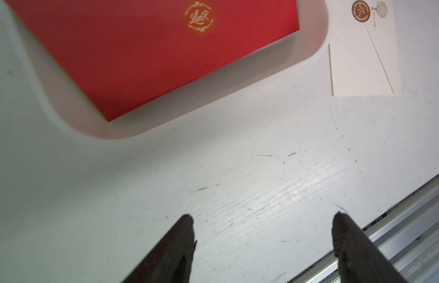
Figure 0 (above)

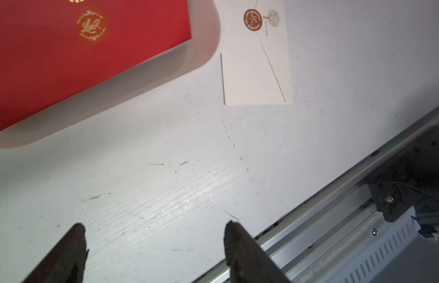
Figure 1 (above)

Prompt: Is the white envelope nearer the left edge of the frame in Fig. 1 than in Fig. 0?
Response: Yes

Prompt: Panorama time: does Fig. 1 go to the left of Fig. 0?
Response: No

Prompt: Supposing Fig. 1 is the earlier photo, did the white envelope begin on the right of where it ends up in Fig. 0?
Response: No

